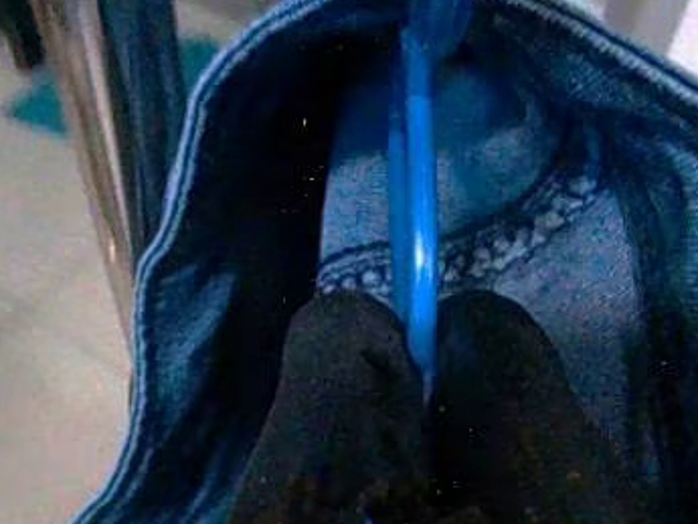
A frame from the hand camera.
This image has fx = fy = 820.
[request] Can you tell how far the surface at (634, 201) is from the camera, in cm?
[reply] around 10.8 cm
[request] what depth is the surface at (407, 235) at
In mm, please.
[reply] around 94 mm
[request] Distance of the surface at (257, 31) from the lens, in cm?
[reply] around 9.2 cm
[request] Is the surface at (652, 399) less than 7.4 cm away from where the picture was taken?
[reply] no
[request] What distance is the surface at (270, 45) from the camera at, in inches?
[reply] around 3.7 in
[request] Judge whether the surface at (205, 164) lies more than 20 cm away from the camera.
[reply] no
